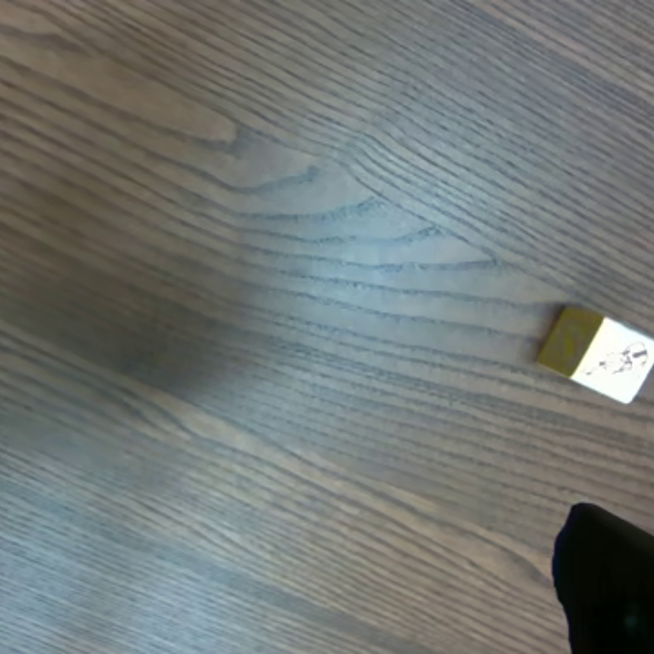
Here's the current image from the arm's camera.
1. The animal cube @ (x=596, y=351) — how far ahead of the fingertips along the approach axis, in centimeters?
15.0 cm
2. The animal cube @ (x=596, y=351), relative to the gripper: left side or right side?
right
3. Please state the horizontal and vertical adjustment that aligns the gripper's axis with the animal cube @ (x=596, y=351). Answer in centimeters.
right by 15.2 cm; down by 4.7 cm
